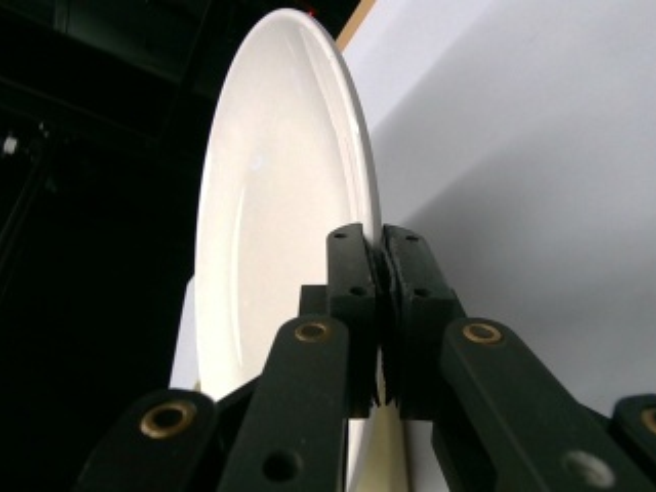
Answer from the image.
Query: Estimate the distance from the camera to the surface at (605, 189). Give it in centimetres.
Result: 14.2 centimeters
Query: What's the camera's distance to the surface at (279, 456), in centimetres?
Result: 4.9 centimeters
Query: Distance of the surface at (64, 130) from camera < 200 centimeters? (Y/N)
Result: Y
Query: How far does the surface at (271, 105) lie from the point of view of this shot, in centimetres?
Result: 20.7 centimeters
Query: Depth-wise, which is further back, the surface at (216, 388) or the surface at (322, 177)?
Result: The surface at (216, 388)
